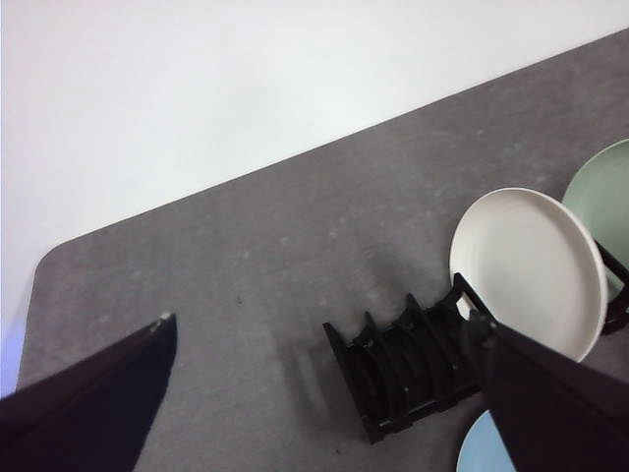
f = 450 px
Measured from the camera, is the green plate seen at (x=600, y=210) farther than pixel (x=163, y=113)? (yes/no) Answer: No.
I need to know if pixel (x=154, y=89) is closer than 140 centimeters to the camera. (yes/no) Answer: Yes.
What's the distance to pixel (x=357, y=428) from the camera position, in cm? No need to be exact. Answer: 52 centimeters.
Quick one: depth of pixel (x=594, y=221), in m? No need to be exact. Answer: 0.56 meters.
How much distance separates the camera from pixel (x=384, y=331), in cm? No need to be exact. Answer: 58 centimeters.
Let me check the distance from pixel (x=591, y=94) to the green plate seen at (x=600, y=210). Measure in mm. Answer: 396 millimeters.
